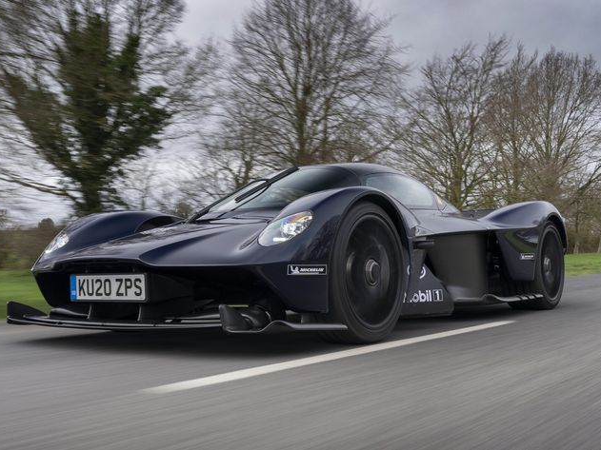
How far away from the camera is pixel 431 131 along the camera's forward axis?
74.6ft

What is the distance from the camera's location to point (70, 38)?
1129 cm

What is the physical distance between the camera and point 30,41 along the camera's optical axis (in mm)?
9441

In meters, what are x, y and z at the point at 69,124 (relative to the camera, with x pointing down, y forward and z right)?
(-1.59, 11.12, -3.63)

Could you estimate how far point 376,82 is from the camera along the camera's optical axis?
51.7 ft

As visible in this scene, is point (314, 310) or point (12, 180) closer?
point (314, 310)

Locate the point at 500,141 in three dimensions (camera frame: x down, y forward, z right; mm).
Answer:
(-2742, 23503, 6542)

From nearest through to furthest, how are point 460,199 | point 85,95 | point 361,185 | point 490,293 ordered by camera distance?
point 361,185
point 490,293
point 85,95
point 460,199

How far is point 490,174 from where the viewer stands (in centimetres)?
2310

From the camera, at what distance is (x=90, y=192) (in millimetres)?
12185

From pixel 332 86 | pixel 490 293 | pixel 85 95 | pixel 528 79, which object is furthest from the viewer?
pixel 528 79

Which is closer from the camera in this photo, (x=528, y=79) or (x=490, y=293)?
(x=490, y=293)

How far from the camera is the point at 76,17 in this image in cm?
1161

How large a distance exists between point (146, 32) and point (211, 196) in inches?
137

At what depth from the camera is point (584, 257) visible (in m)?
28.6

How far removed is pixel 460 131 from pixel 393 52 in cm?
801

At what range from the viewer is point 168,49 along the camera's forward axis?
1341cm

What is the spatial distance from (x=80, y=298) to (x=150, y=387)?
4.18 feet

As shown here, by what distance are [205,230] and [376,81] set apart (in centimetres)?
1247

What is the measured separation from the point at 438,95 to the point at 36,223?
17.2 metres

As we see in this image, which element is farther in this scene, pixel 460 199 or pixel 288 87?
pixel 460 199

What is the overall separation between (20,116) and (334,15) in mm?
9561

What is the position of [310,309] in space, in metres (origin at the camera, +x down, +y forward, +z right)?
(0.42, 3.54, 0.05)
